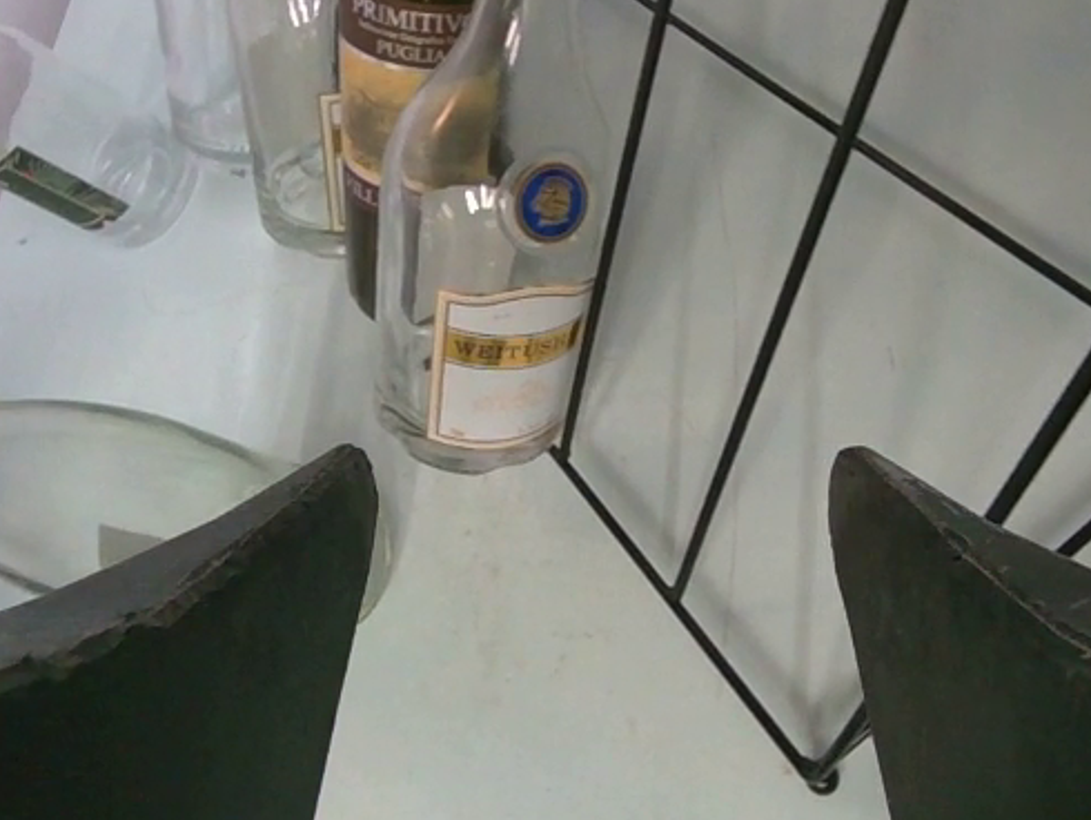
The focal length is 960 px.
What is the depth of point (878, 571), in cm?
12.2
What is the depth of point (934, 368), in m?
0.383
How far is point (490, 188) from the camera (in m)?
0.330
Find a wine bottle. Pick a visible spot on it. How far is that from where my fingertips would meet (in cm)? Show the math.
Where the fingertips would meet: at (597, 473), depth ≈ 14.9 cm
Wine bottle: at (493, 199), depth ≈ 33.0 cm
Ahead = object depth - fingertip depth = 33.0 - 14.9 = 18.1 cm
Right of the fingertips ≈ -3.7 cm
Down from the fingertips ≈ -7.2 cm
Total distance = sqrt(ahead^2 + right^2 + down^2) = sqrt(18.1^2 + (-3.7)^2 + (-7.2)^2) = 19.8 cm
